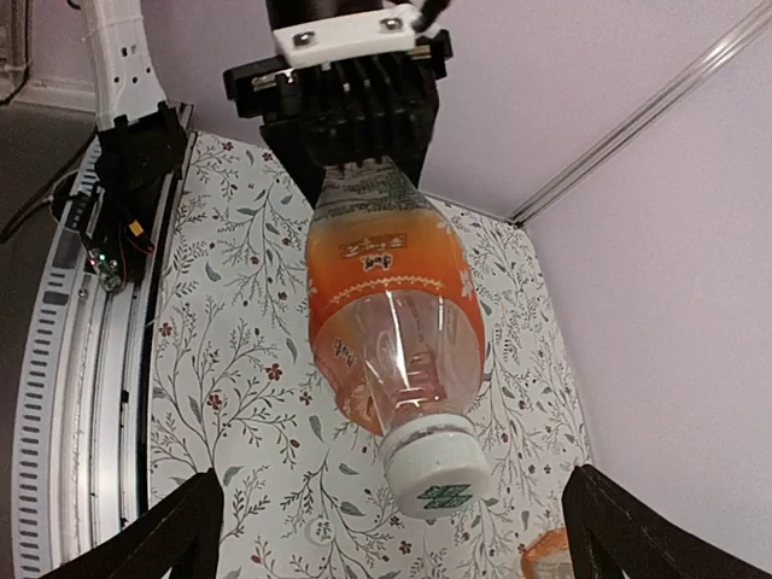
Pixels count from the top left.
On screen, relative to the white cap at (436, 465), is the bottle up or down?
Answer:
up
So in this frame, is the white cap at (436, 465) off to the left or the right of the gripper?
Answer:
right
